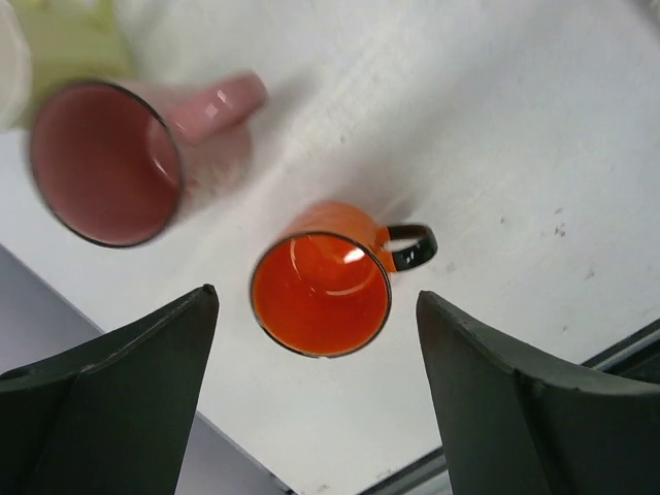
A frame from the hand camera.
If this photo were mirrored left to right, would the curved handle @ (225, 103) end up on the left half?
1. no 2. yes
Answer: 1
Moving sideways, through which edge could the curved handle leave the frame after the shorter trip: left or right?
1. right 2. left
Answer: 2
